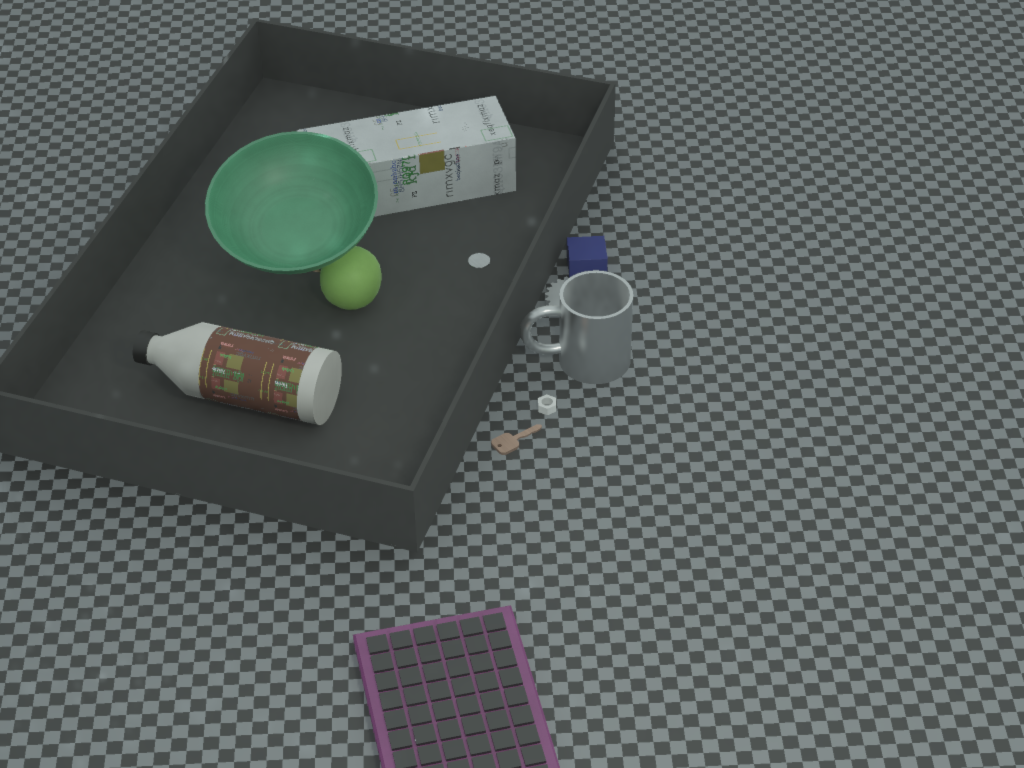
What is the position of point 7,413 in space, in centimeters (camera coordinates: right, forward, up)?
(-43.6, 172.5, -2.5)

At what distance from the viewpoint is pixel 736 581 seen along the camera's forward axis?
164.8 cm

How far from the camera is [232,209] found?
1887mm

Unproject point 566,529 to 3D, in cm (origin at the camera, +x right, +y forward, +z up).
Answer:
(4.6, 169.2, -12.3)

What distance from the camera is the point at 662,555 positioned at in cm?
167.0

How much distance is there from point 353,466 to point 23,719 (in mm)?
361

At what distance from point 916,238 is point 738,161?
20.8 cm

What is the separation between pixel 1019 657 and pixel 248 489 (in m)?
0.648

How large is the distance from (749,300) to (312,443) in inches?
17.54

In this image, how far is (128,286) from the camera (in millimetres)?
1923

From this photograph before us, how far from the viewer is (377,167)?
1.956 metres

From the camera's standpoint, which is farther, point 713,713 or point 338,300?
point 338,300

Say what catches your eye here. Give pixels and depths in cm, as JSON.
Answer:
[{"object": "mug", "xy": [589, 327], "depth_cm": 177.5}, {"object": "bowl", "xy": [291, 202], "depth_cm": 190.6}]

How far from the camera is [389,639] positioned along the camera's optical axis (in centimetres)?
159.0

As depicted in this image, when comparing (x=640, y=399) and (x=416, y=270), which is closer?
(x=640, y=399)

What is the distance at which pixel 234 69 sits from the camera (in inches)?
82.46

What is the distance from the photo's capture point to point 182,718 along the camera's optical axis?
5.096 ft
